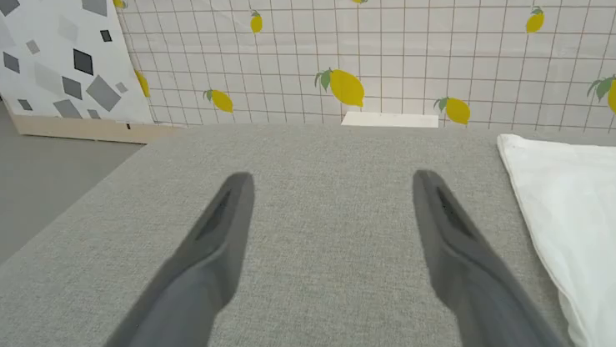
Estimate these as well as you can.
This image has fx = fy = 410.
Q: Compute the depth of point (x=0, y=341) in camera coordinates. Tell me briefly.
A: Estimated at 25.2 cm.
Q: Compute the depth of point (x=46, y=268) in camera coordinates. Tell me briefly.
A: Estimated at 30.3 cm.
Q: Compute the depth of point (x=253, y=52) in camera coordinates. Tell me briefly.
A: Estimated at 97.8 cm.
